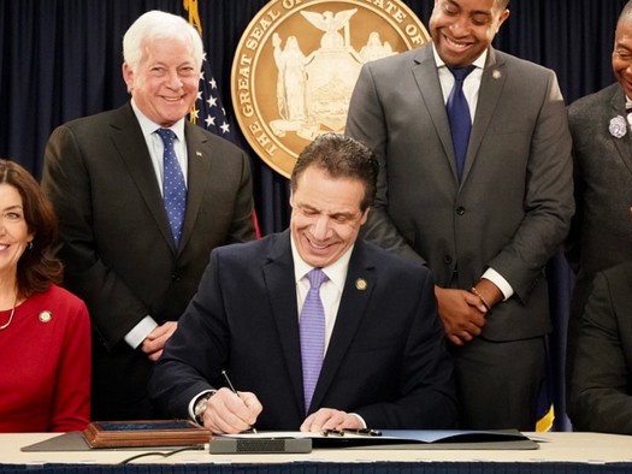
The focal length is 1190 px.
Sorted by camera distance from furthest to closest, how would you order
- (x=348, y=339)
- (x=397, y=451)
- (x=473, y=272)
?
(x=473, y=272), (x=348, y=339), (x=397, y=451)

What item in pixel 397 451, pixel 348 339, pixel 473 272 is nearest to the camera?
pixel 397 451

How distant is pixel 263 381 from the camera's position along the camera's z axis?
309 centimetres

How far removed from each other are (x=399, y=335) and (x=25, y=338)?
1.06 metres

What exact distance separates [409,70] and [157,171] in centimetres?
92

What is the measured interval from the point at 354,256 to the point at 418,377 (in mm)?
366

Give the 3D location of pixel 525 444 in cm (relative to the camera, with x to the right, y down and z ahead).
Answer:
(45, 45, 254)

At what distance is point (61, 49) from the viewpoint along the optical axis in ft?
20.2

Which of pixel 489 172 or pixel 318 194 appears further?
pixel 489 172

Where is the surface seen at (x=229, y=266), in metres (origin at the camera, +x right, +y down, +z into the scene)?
(-0.23, 0.08, 3.19)

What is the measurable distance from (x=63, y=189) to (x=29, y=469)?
182 centimetres

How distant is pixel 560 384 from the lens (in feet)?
19.9

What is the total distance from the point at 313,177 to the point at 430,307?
0.48 metres

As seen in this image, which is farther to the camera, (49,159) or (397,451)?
(49,159)

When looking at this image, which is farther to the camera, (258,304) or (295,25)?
(295,25)

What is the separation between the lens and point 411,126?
379 centimetres

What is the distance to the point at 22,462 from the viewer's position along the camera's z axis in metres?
2.30

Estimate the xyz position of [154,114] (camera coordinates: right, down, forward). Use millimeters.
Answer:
(-545, -413, 4034)

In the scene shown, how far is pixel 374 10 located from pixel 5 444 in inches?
152

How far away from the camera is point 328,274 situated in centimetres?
317

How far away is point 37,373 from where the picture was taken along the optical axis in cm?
331

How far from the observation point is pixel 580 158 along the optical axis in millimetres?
3965

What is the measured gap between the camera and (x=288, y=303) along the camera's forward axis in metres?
3.11
